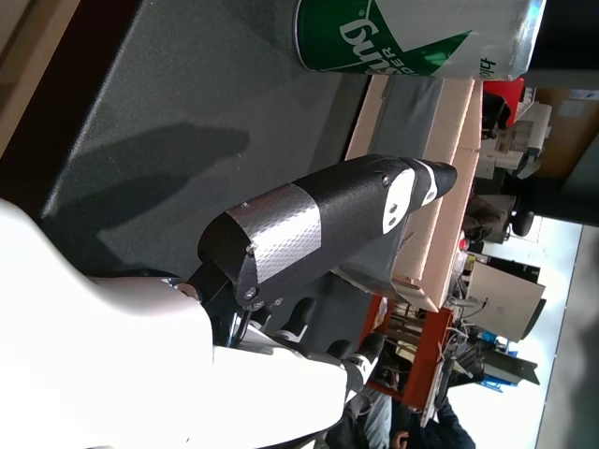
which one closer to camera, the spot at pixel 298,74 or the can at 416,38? the can at 416,38
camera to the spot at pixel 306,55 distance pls 0.230m
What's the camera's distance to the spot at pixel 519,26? 0.173m
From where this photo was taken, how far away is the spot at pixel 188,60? 0.159m
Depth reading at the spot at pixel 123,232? 0.150m
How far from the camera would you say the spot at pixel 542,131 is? 3.557m
